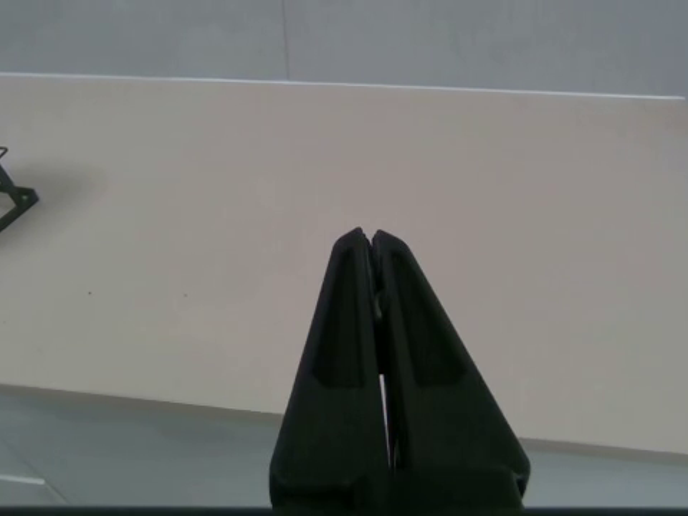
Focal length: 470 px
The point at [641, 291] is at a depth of 0.406 metres.
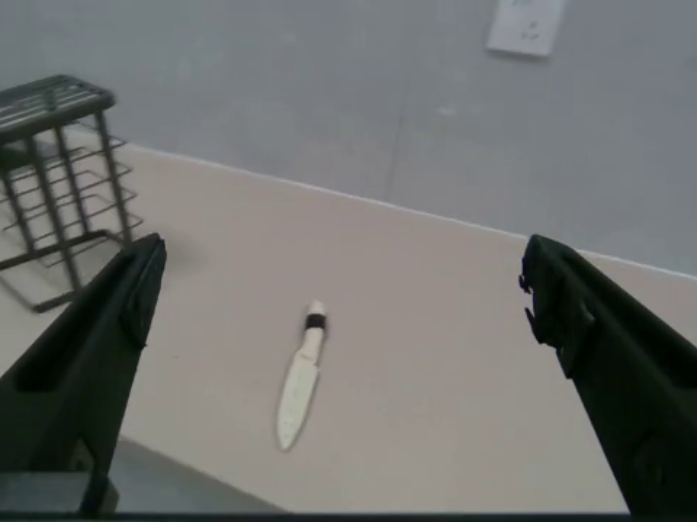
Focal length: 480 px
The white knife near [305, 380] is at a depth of 0.440 metres.
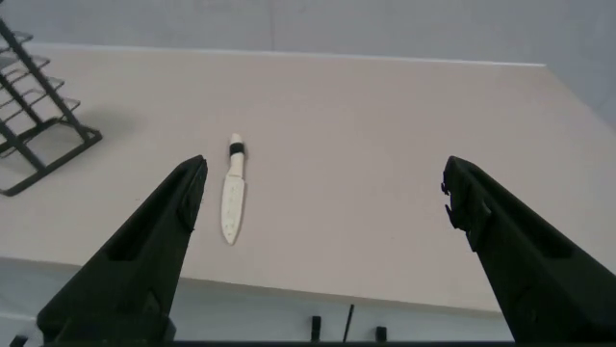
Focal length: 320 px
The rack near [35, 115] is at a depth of 0.514 metres.
